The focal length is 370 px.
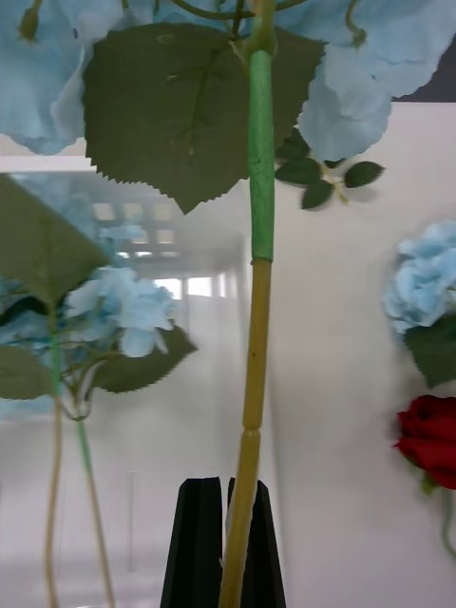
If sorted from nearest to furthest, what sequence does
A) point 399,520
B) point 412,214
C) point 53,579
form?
point 53,579 < point 399,520 < point 412,214

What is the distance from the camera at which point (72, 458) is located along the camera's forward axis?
320 mm

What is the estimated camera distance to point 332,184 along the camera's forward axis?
0.43 metres

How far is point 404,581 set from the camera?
320 mm

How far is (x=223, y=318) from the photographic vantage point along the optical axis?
0.37 metres

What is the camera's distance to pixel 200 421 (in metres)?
0.34

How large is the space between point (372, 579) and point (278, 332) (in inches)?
9.04

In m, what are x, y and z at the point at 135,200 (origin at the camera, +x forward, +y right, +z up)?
(0.310, -0.076, 0.086)

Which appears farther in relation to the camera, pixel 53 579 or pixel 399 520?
pixel 399 520

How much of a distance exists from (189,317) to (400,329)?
0.22 meters

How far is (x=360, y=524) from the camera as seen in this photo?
33.1 centimetres

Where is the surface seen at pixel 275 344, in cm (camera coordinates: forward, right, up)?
(37.4, 5.0, -4.0)

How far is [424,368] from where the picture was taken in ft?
1.07

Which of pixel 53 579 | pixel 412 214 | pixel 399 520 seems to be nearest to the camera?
pixel 53 579

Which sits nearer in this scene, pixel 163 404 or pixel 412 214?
pixel 163 404

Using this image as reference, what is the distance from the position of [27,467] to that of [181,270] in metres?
0.22

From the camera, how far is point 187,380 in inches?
13.74

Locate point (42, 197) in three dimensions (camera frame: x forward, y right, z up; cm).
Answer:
(29.5, -14.6, 8.5)

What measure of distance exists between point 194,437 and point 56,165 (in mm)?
251

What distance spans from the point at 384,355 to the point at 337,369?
5.2 cm

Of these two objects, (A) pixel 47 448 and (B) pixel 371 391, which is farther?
(B) pixel 371 391

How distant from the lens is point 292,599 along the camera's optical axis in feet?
1.02

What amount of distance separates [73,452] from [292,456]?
0.640ft
